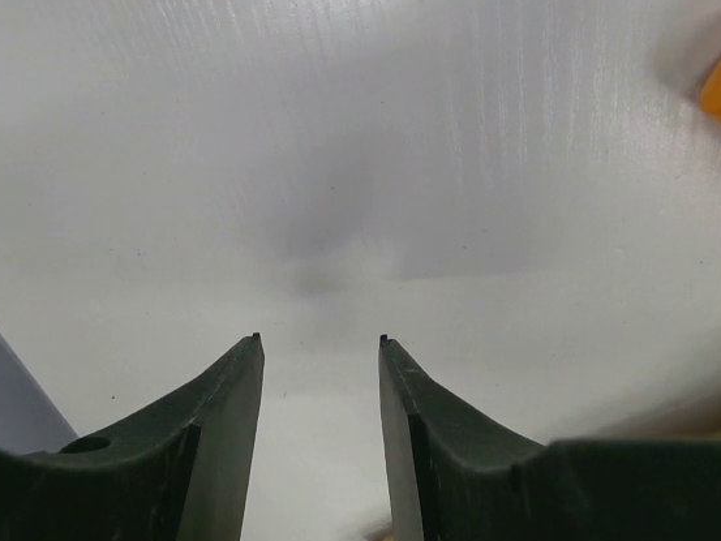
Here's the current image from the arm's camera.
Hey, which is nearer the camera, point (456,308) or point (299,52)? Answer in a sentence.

The nearer to the camera, of point (456,308) and point (299,52), is point (299,52).

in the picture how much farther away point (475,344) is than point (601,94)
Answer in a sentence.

The depth of point (475,344) exceeds that of point (601,94) by 5.1 cm.

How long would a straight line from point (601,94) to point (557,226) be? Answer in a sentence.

Taking depth into account, point (601,94) and point (557,226) are 3.8 cm apart.

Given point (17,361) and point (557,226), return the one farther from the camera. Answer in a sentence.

In this photo, of point (17,361) and point (557,226), the more distant one is point (17,361).

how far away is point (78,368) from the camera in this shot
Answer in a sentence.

Point (78,368) lies at roughly 22.8 cm from the camera.

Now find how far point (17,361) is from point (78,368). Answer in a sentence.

The 3D distance between point (78,368) and point (17,361) comes to 4.6 cm.

